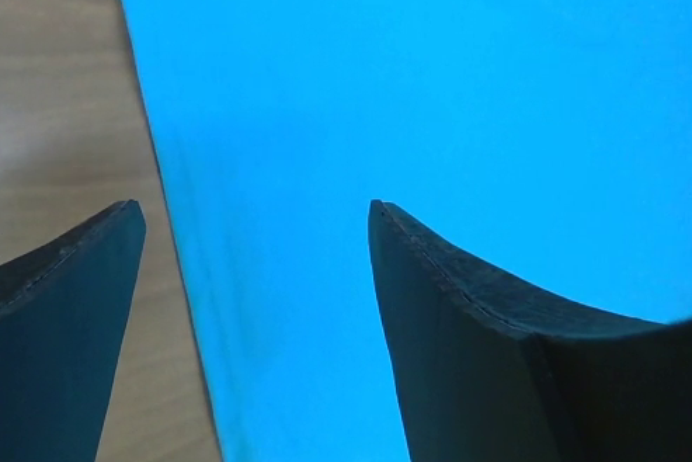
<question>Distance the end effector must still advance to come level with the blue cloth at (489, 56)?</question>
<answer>About 17.4 centimeters along the axis.</answer>
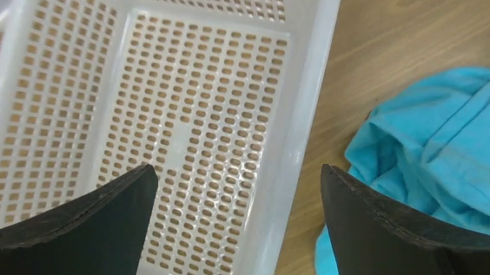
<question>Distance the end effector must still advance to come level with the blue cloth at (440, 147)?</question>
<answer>About 5.4 centimeters along the axis.</answer>
